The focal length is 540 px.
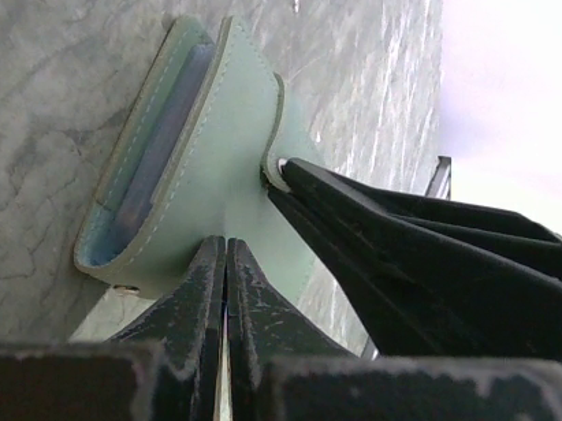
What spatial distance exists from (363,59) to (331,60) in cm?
4.6

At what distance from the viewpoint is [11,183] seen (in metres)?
0.107

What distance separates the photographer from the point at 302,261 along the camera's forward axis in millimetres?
206

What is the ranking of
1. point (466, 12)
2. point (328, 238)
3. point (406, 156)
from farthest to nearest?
point (466, 12) → point (406, 156) → point (328, 238)

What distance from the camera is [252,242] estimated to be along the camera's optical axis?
16.8 cm

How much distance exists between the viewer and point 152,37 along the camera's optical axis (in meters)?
0.137

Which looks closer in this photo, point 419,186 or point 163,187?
point 163,187

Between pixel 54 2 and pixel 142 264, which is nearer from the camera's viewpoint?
pixel 54 2

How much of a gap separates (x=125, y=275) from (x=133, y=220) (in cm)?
1.5

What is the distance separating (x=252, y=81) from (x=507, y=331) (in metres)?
0.090

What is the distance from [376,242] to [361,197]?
0.024 m

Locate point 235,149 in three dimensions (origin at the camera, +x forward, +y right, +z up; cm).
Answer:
(15.0, -1.3, 1.7)

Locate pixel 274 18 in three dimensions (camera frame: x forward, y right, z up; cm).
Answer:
(19.4, -0.3, 7.1)

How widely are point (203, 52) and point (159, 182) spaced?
0.040m

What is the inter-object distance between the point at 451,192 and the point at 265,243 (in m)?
0.513

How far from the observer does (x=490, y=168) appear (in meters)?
0.597

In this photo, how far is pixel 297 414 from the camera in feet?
0.103

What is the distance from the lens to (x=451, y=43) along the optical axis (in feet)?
1.617

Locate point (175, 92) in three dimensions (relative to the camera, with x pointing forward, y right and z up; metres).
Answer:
(0.143, -0.029, 0.032)

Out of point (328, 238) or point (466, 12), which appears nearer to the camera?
point (328, 238)

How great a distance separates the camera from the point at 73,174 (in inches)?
4.79

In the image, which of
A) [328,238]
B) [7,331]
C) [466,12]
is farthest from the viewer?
[466,12]

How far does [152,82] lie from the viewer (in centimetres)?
13.7
